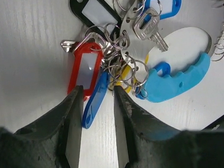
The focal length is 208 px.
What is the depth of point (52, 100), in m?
0.144
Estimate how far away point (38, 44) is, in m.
0.127
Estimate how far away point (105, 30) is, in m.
0.146
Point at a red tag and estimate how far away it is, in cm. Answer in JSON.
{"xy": [85, 69], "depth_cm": 14.5}
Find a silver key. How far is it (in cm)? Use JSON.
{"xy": [148, 27], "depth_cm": 16.5}
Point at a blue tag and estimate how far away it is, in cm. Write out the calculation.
Position in the image: (95, 105)
Edges: (82, 127), (107, 73)
Apparent size = sqrt((107 - 82)^2 + (127 - 73)^2) = 60 px
Physical size: about 4.3 cm
Depth = focal length * physical size / apparent size = 208 * 4.3 / 60 = 14.9 cm
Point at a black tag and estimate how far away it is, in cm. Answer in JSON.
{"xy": [93, 8], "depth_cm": 14.1}
